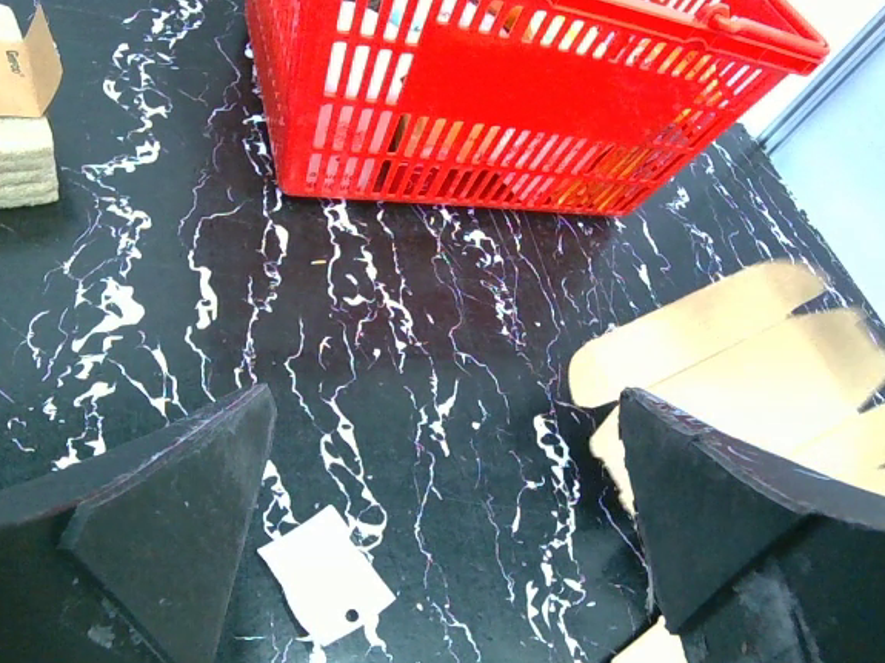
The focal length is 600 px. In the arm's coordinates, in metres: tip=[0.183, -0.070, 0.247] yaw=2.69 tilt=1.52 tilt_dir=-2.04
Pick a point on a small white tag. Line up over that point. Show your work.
Small white tag: pixel (333, 589)
Spot straight below the gripper: (285, 600)
Gap right in the picture ≈ 0.025 m
Gap up in the picture ≈ 0.008 m
Picture right, in the arm's axes = (cos(yaw), sin(yaw)) = (cos(2.69), sin(2.69)) = (-0.900, 0.436)
Picture up, in the arm's axes = (-sin(yaw), cos(yaw)) = (-0.436, -0.900)
Move = gap right · picture right + gap up · picture up = 0.025 · (-0.900, 0.436) + 0.008 · (-0.436, -0.900) = (-0.026, 0.004) m
Goal = tip + move = (0.183, -0.070) + (-0.026, 0.004) = (0.157, -0.066) m
Length of the move = √((-0.026)² + 0.004²) = 0.026 m
Lined up to begin with (within 0.02 m)? 0.026 ≥ 0.02, so no
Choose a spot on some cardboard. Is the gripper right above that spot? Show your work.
Cardboard: pixel (5, 79)
Spot straight below the gripper: (285, 600)
Gap right in the picture ≈ -0.243 m
Gap up in the picture ≈ 0.287 m
Picture right, in the arm's axes = (cos(yaw), sin(yaw)) = (cos(2.69), sin(2.69)) = (-0.900, 0.436)
Picture up, in the arm's axes = (-sin(yaw), cos(yaw)) = (-0.436, -0.900)
Move = gap right · picture right + gap up · picture up = -0.243 · (-0.900, 0.436) + 0.287 · (-0.436, -0.900) = (0.094, -0.364) m
Goal = tip + move = (0.183, -0.070) + (0.094, -0.364) = (0.277, -0.434) m
Length of the move = √(0.094² + (-0.364)²) = 0.376 m
Lined up (within 0.02 m)? 0.376 ≥ 0.02, so no
